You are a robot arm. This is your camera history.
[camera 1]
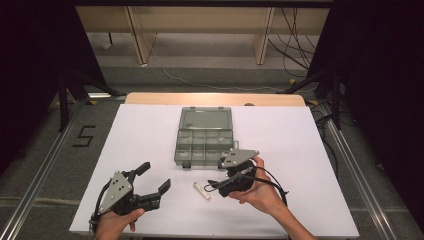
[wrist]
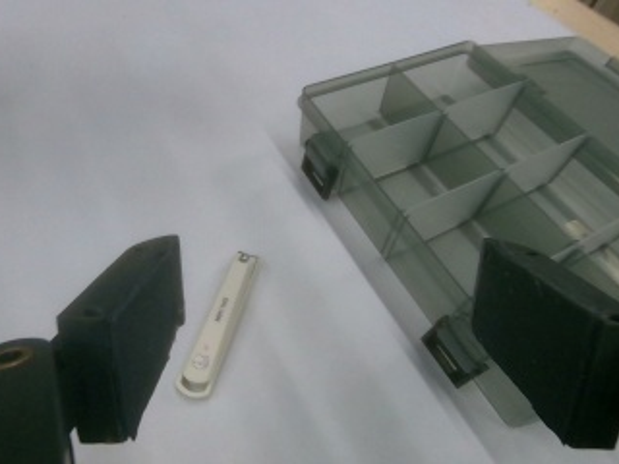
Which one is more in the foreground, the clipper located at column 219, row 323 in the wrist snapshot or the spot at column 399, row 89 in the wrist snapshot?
the clipper located at column 219, row 323 in the wrist snapshot
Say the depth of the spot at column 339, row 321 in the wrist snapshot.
~0.204 m
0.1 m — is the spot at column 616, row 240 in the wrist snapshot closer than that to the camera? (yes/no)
no
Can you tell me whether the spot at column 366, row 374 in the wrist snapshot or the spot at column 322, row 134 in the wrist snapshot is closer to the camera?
the spot at column 366, row 374 in the wrist snapshot
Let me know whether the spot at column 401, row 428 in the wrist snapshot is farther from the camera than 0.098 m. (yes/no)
yes
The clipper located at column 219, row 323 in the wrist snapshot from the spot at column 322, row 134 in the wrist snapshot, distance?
~0.111 m
